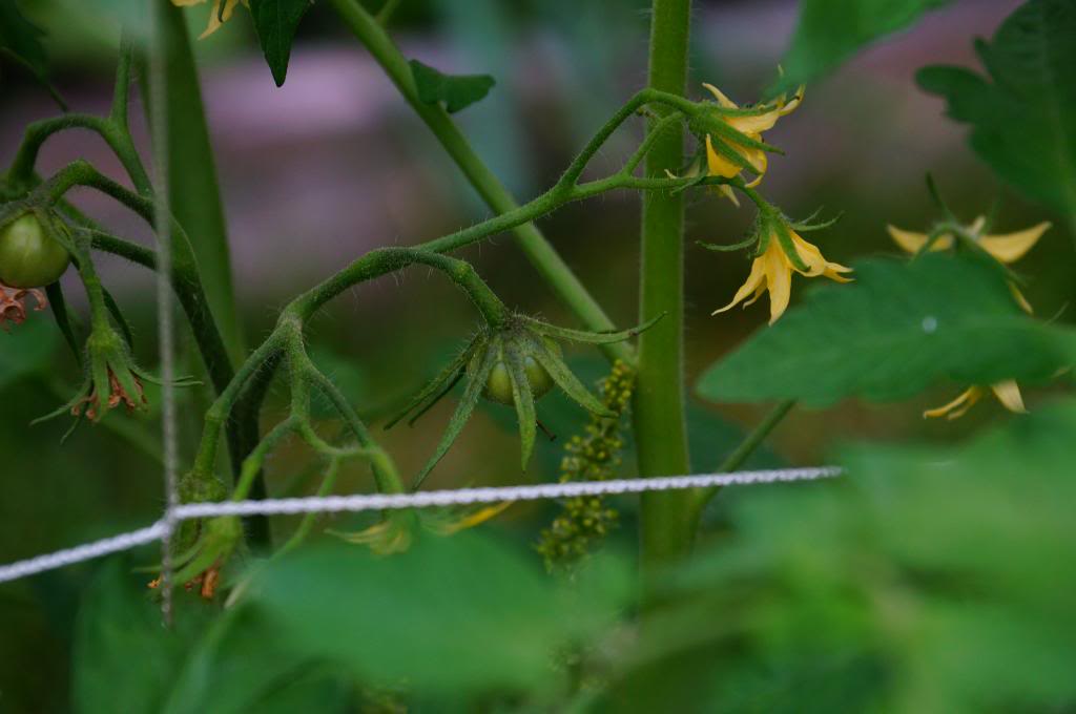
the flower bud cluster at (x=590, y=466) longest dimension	1.0 inches.
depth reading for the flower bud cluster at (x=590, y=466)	9.0 inches.
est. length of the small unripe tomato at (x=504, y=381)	0.4 inches.
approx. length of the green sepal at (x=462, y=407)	0.7 inches.
